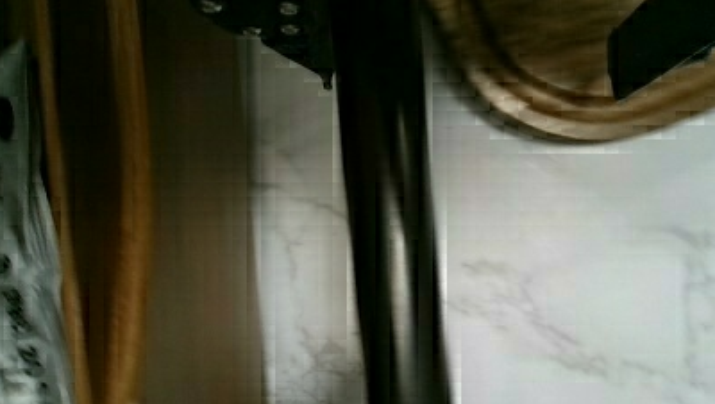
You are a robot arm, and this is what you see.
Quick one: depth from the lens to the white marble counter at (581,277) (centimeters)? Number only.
20.7
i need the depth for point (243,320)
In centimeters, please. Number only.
21.6
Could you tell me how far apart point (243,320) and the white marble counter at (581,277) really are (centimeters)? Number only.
13.0
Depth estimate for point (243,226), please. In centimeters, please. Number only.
21.5
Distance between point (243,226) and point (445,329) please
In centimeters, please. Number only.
8.7
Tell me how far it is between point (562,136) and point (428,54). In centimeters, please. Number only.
5.7
